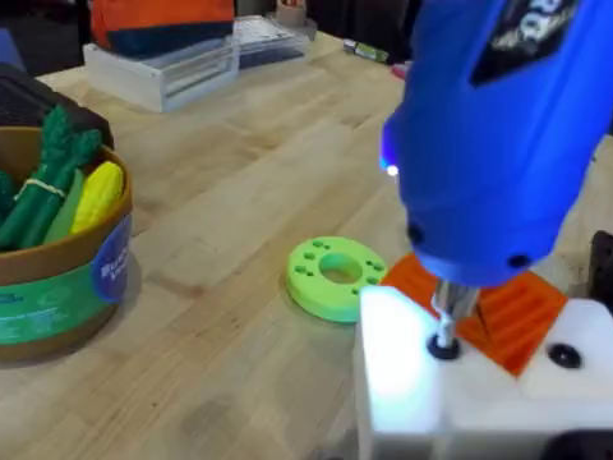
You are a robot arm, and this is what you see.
[request] From the camera's point of view, which is nearer: the bucket seen at (23,276) or the spot at pixel (208,67)? Reply in plain English.
[reply] Pretty sure it's the bucket seen at (23,276).
[request] Tell me the distance from the viewpoint to the spot at pixel (158,199). Reply in plain English.
[reply] I'd estimate 18.1 inches.
[request] Estimate how far from the lens the blue screwdriver seen at (511,128) is. Reply in plain English.
[reply] That's 4.5 inches.
